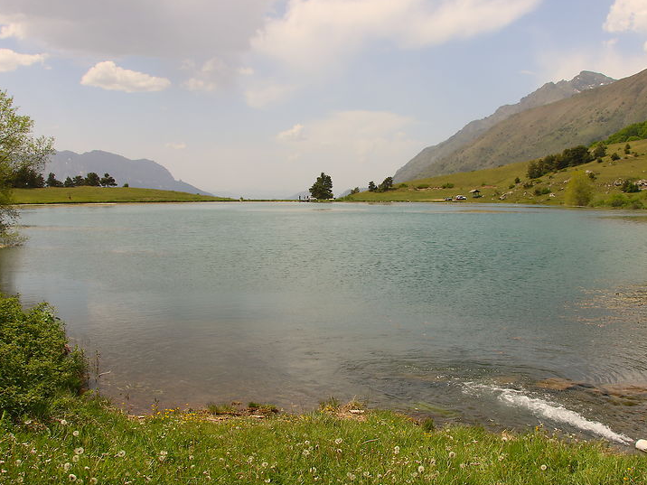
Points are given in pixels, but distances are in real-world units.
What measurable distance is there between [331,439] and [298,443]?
2.19ft

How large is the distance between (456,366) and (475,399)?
3.21 metres

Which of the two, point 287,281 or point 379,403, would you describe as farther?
point 287,281

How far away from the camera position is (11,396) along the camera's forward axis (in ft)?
30.5

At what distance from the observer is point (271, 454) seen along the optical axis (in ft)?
27.8

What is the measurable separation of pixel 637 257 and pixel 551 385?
3746cm

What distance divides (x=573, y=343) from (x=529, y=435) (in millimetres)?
12000

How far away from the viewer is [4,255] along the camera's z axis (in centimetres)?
4899

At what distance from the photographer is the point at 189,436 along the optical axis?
9.46m

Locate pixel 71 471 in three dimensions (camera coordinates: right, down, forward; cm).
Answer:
(-327, 302, 659)

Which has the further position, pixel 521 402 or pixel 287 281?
pixel 287 281

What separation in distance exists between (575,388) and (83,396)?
14395 mm

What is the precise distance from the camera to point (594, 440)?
36.6ft

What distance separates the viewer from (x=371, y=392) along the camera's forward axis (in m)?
15.4

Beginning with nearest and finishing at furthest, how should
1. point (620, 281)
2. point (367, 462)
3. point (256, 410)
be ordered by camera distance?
point (367, 462) < point (256, 410) < point (620, 281)

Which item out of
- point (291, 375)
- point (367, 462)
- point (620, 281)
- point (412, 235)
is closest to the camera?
point (367, 462)

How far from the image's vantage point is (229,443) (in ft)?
30.6

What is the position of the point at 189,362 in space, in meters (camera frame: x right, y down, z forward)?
(-4.96, 4.53, 18.51)

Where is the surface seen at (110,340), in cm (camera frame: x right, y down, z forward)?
(-900, 424, 2139)

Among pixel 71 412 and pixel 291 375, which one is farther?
pixel 291 375

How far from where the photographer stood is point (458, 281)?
110ft

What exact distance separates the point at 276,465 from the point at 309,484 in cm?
83

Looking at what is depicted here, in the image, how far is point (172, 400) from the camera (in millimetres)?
15045
